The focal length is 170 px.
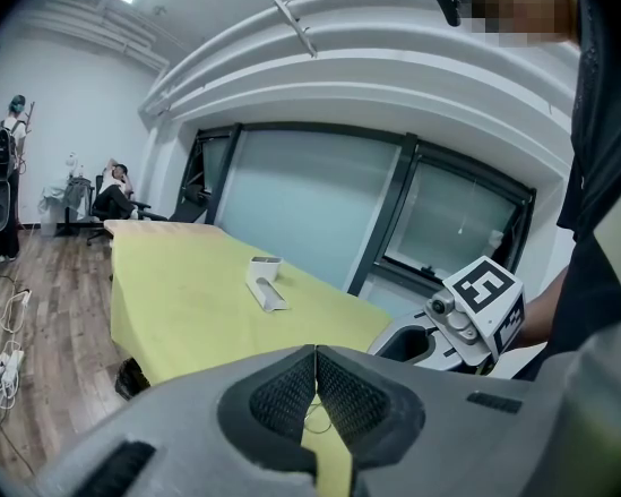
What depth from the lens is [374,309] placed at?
760 millimetres

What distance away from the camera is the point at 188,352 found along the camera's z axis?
0.793ft

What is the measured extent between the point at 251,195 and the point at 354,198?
1001 millimetres

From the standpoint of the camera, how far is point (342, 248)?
1218 mm

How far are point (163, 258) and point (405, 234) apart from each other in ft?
4.642

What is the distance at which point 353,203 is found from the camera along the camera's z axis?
1.181 metres

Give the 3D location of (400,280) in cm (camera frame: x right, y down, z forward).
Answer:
(57.1, 19.4, 98.6)

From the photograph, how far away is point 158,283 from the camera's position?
0.383 metres

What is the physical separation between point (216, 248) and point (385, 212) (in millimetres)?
983

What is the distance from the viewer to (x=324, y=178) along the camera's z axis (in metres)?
1.276

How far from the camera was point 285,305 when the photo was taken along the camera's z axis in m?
0.526

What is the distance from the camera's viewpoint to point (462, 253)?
3.220ft

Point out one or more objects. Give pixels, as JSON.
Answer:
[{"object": "glasses", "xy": [311, 423]}]

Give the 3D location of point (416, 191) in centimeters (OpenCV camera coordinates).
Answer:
(75.4, -41.5, 108.0)

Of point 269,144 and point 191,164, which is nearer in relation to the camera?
point 269,144

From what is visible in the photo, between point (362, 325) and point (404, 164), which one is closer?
point (362, 325)

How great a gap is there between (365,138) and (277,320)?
1.315m

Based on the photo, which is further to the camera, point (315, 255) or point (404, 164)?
point (315, 255)
